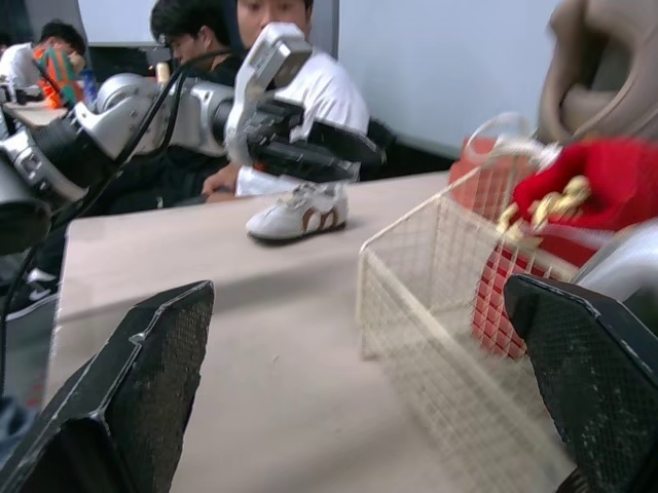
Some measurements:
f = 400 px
### How wide must the gripper open to fit around the white shoe at (316, 207)? A rough figure will do. Write numbers in words.
Sixty-four millimetres.

### Please report the distance between the lens and the white shoe at (316, 207). A rough figure will do. Write numbers in words.
Five hundred sixty-seven millimetres.

